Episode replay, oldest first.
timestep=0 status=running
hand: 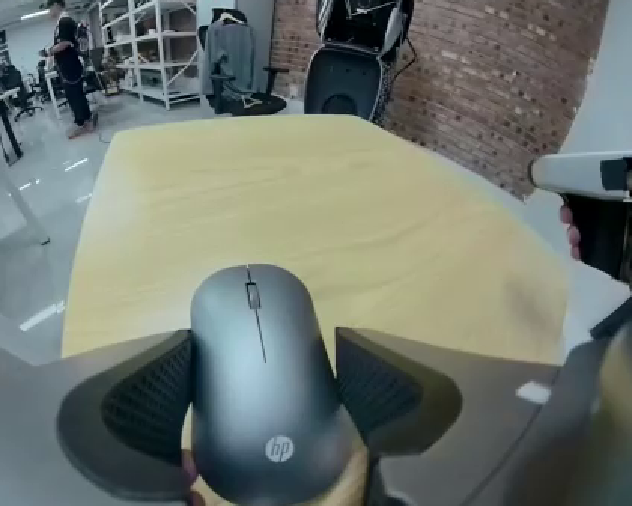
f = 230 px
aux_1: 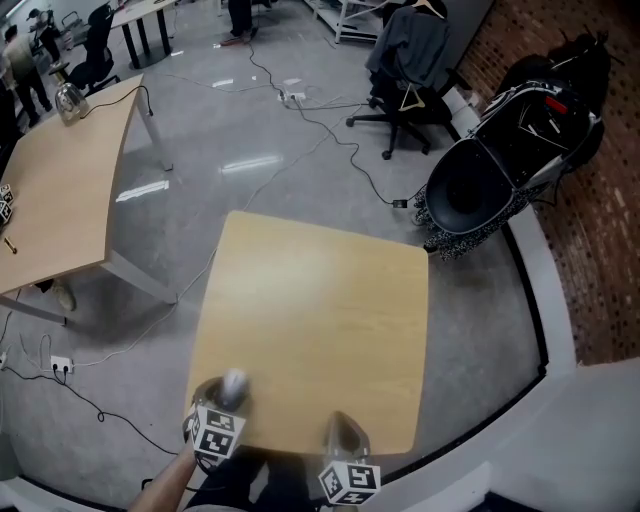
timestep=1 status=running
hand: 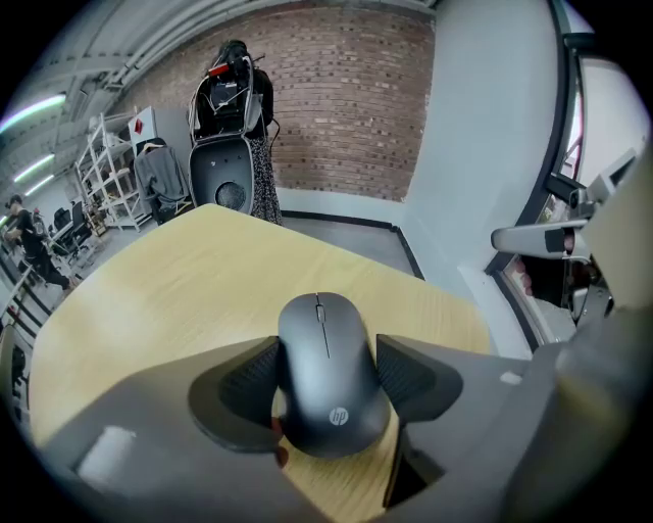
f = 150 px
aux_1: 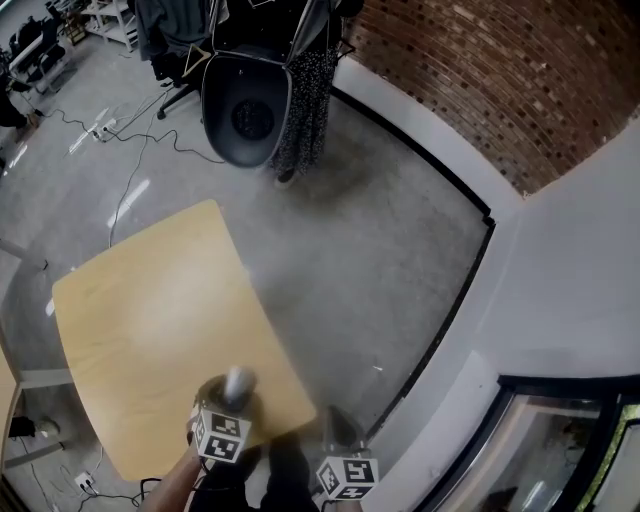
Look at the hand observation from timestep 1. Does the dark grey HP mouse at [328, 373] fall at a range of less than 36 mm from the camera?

Nope

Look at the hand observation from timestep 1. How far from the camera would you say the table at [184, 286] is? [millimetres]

About 141 mm from the camera.

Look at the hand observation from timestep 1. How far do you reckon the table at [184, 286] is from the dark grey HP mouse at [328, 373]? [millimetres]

My estimate is 183 mm.

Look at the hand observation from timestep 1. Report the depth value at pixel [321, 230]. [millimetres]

1720 mm, roughly.

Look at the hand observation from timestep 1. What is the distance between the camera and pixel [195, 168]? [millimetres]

Maybe 530 mm.

